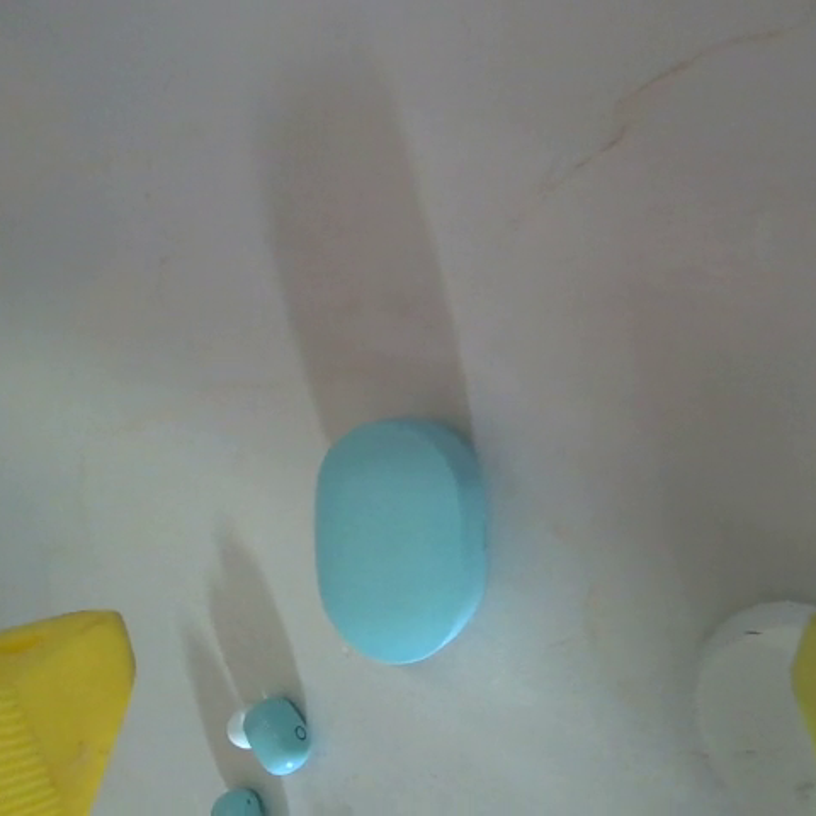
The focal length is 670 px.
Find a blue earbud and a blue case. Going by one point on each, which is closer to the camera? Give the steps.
Blue earbud: pixel (274, 736), depth ≈ 19.1 cm
Blue case: pixel (398, 538), depth ≈ 16.0 cm
Compare the depths: 16.0 < 19.1
Answer: blue case
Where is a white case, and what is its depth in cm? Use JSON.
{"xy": [750, 689], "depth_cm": 13.1}
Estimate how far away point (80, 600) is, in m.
0.236
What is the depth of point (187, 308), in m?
0.213
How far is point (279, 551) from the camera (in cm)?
20.3
